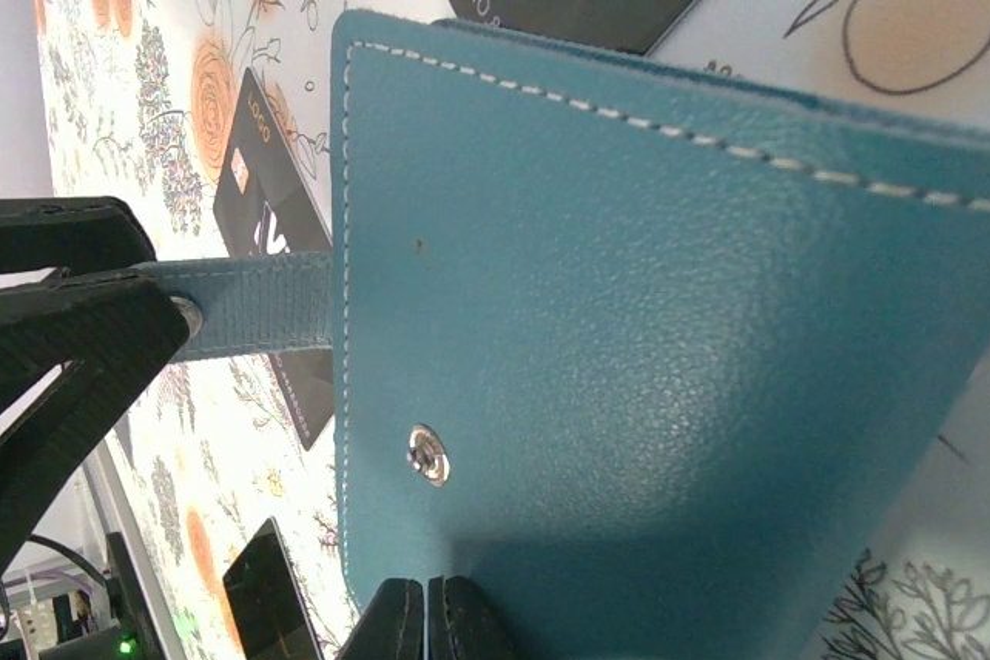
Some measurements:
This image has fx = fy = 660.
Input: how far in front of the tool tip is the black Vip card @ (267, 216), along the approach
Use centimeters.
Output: about 9.8 cm
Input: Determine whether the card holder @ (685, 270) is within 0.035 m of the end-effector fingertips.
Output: nope
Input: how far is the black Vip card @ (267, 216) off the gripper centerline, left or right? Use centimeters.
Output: 4.4 cm to the left
